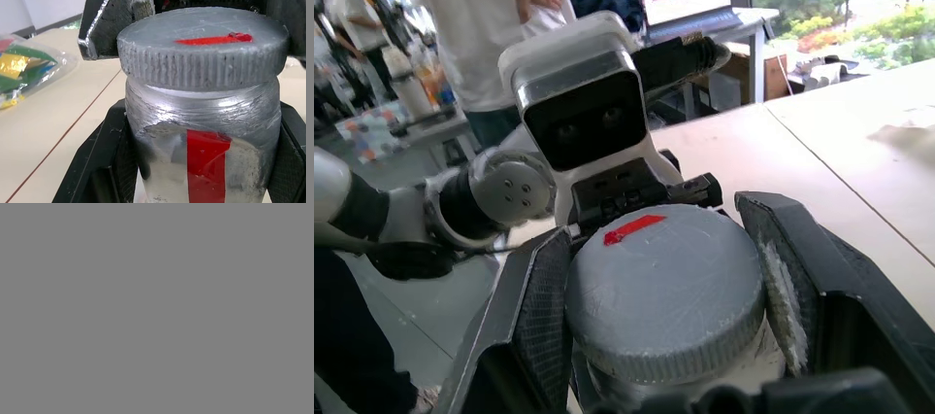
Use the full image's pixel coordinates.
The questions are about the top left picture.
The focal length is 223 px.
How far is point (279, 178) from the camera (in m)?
0.07
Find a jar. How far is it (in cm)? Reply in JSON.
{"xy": [203, 139], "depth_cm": 5.9}
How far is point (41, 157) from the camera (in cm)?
26.0
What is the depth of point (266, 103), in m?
0.06
